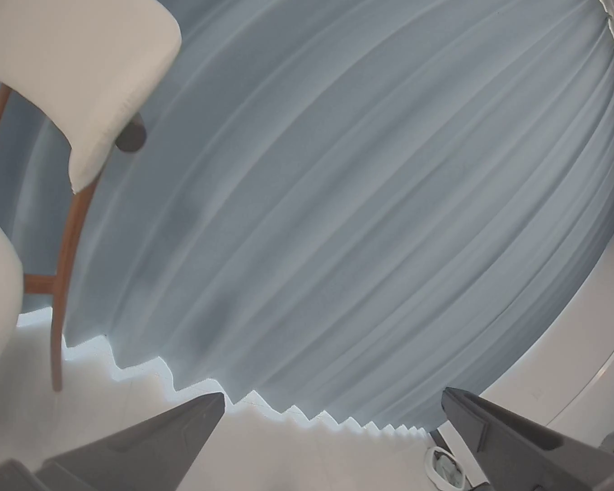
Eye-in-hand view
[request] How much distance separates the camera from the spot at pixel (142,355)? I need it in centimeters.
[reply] 57.7 cm
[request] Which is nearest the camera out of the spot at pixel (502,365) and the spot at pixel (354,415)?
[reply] the spot at pixel (354,415)
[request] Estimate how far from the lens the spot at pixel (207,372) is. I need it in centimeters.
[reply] 70.7 cm
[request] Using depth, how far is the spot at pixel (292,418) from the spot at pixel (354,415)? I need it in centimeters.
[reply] 33.2 cm
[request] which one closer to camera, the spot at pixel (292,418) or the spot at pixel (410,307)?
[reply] the spot at pixel (410,307)
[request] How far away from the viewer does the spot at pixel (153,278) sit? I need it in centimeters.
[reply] 45.3 cm
